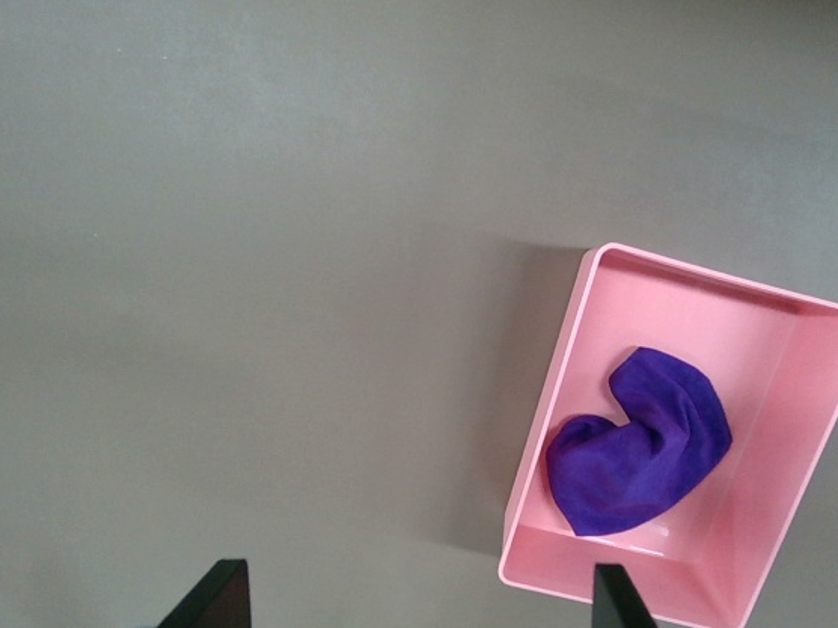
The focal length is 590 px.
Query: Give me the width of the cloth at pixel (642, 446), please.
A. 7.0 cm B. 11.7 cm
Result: B
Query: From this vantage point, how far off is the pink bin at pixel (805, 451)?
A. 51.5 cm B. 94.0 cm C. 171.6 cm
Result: A
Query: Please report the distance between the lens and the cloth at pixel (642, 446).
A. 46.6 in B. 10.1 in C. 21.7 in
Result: C
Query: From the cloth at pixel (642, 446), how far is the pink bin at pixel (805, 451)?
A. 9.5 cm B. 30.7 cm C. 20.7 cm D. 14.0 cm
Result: D
